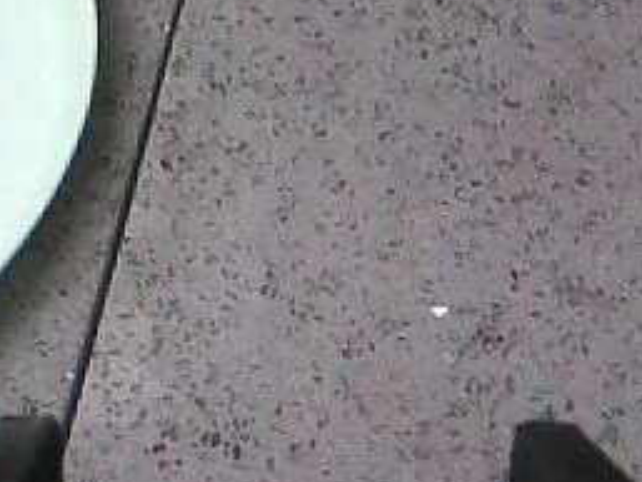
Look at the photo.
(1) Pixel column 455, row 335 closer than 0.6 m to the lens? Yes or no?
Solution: yes
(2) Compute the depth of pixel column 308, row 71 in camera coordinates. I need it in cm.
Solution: ~30.1 cm
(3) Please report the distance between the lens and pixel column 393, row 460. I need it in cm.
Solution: ~25.7 cm
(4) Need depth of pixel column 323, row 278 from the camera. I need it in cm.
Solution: ~27.6 cm
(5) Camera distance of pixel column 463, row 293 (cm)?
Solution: ~27.6 cm
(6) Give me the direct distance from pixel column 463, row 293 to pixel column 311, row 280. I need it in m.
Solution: ~0.034 m
